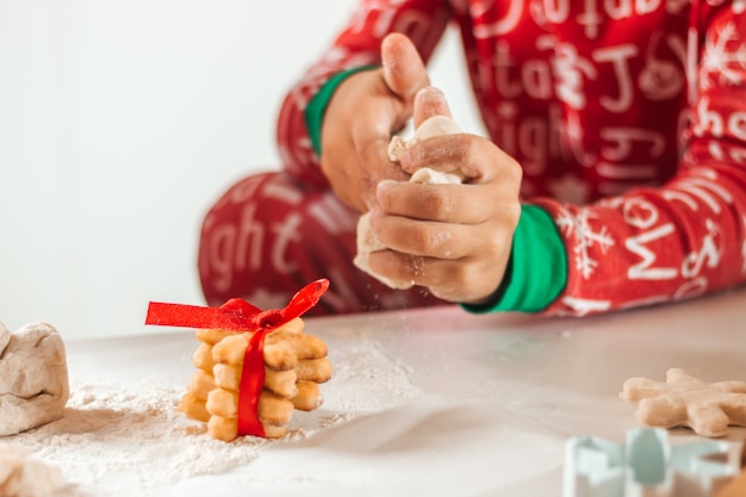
Q1. What distance is the green cuff at (x=530, y=266) from the camera at?
A1. Looking through the camera, the green cuff at (x=530, y=266) is about 64 cm away.

